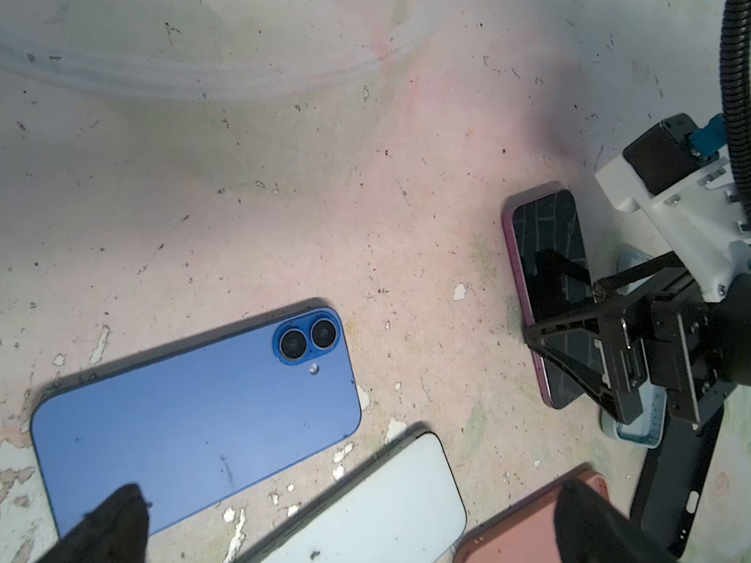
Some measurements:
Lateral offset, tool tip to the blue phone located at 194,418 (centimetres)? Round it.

7 centimetres left

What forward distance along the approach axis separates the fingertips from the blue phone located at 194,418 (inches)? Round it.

~3 inches

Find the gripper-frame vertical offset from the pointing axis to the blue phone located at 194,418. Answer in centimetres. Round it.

7 centimetres down

